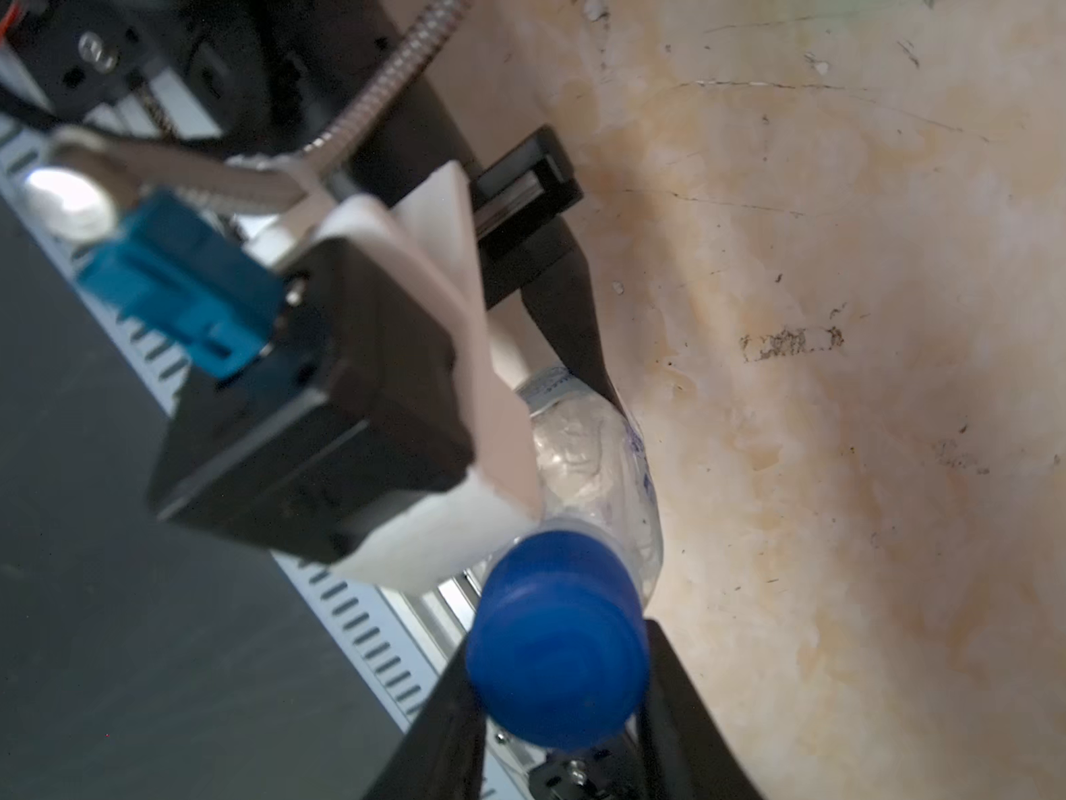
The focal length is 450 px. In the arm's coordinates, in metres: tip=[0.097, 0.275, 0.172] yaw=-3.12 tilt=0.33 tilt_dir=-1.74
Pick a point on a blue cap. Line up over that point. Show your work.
Blue cap: pixel (559, 645)
Where the gripper would land: (545, 451)
Error right in the image: about -0.003 m
Error up in the image: about 0.016 m (measured parallel to the ground, though from here the point appears below the landing spot)
Image right, in the arm's axes = (cos(yaw), sin(yaw)) = (cos(-3.12), sin(-3.12)) = (-1.000, -0.022)
Image up, in the arm's axes = (-sin(yaw), cos(yaw)) = (0.022, -1.000)
Move = error right * image right + error up * image up = -0.003 * (-1.000, -0.022) + 0.016 * (0.022, -1.000) = (0.003, -0.016) m
Goal = tip + move = (0.097, 0.275) + (0.003, -0.016) = (0.100, 0.259) m
Length of the move = sqrt(0.003^2 + (-0.016)^2) = 0.016 m
Lined up to begin with (within 0.02 m)? 0.016 < 0.02, so yes
